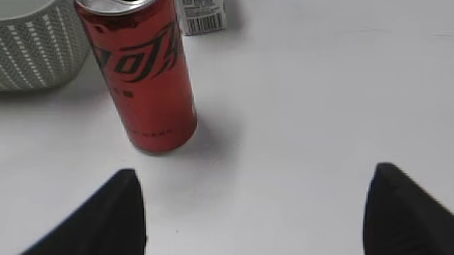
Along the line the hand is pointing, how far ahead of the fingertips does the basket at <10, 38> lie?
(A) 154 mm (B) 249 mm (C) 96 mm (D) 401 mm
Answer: (B) 249 mm
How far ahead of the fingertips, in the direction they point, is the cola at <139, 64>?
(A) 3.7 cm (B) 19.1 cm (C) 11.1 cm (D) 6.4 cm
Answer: (B) 19.1 cm
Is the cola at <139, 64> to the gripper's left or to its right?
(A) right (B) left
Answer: (B) left
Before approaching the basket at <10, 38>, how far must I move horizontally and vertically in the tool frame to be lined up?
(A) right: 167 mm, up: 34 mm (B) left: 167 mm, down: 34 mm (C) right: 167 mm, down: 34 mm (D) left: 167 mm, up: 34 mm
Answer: (B) left: 167 mm, down: 34 mm
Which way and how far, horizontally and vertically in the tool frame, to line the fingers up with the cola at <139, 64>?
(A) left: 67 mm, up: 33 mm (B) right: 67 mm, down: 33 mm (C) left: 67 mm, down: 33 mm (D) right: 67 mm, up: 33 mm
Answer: (C) left: 67 mm, down: 33 mm
